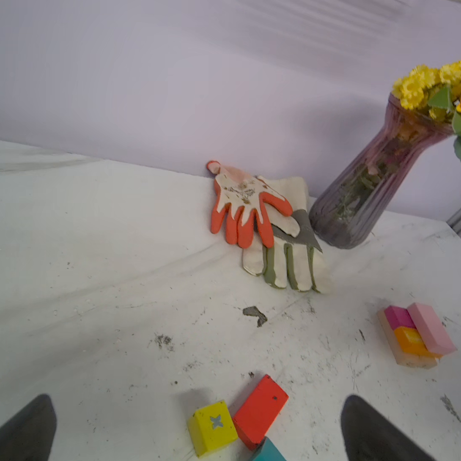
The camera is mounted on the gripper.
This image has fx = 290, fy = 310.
Would the orange block near (410, 339) need a longer hook than the yellow cube near (212, 430) to pull it in to the camera?
(a) yes (b) no
a
In a pixel editor, which arrow, left or right, would you hold to drag a marker placed on the orange block near (410, 339) over to the yellow cube near (212, 430)?
(a) left (b) right
a
Sweeping your eyes across this photo in one direction, from which side, right or left, should you start so that the yellow cube near (212, 430) is seen before the pale pink block near (438, 342)?
(a) left (b) right
a
Does the pale pink block near (438, 342) miss out on being the less distant of it and the yellow cube near (212, 430) from the lens?
(a) yes (b) no
a
Which border of the image, right or left, is nearer to the pale pink block near (438, 342)?
(a) right (b) left
a
